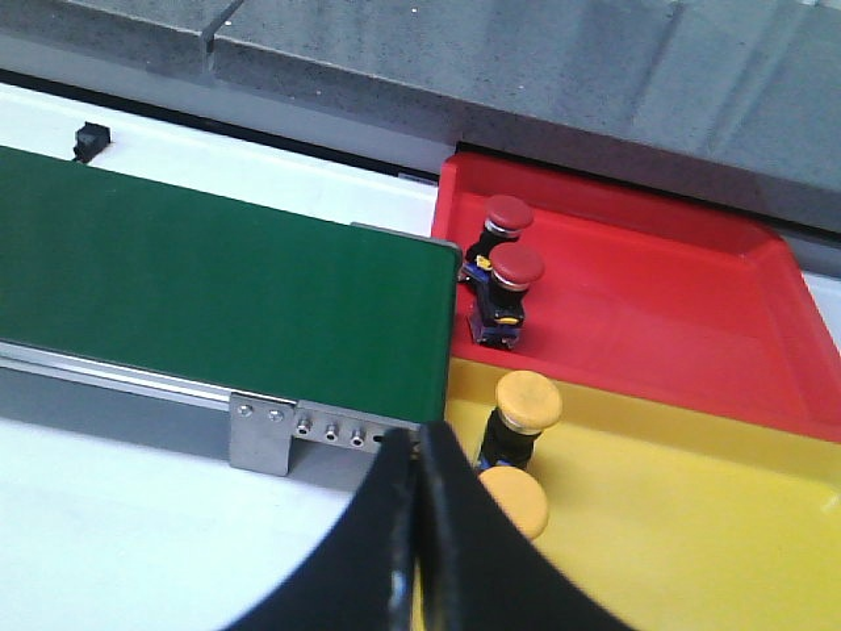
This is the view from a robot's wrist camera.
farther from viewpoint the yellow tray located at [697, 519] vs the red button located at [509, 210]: The red button
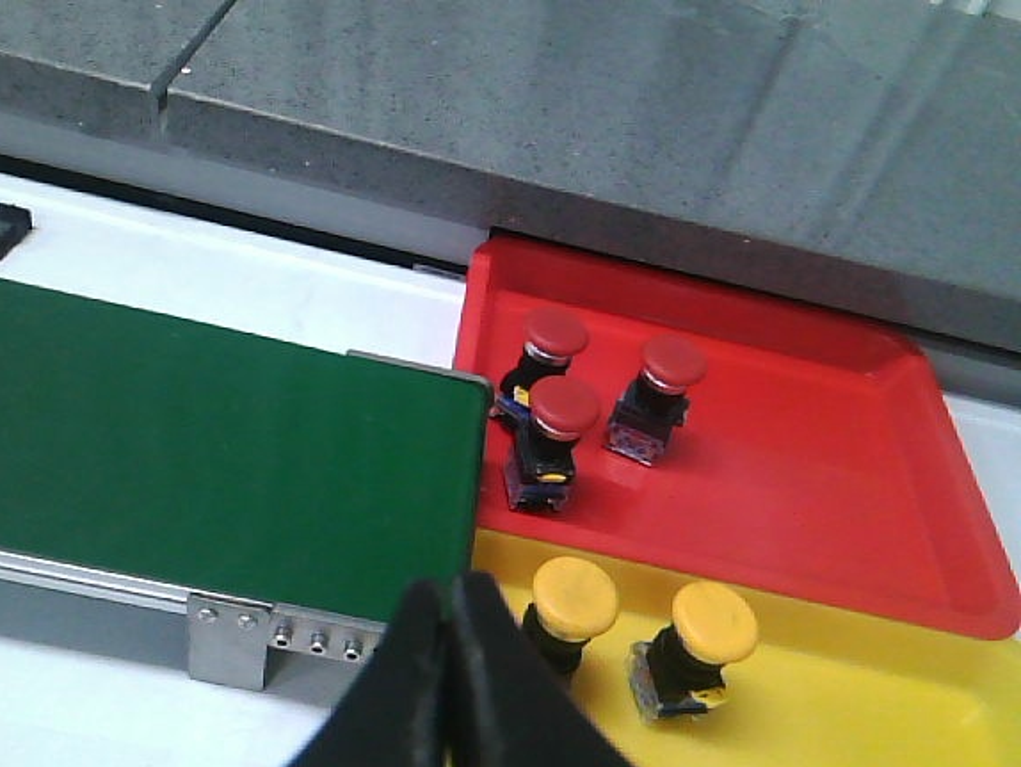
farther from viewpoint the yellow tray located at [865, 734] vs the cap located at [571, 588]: The yellow tray
